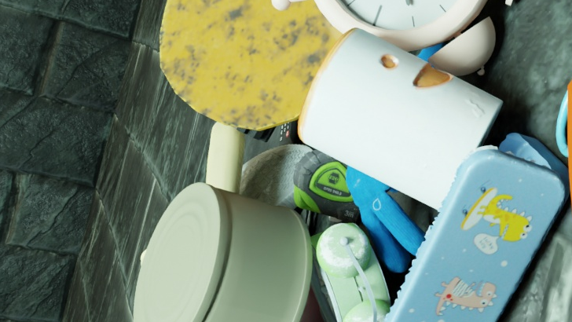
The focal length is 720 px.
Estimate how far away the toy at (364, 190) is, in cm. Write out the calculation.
Edges: (421, 50), (401, 273)
Actual span ≈ 17.0 cm
Span in pixels = √((421 - 401)² + (273 - 50)²) = 224 px
Distance = focal length × actual span / span in pixels = 720 × 17.0 / 224 = 54.6 cm
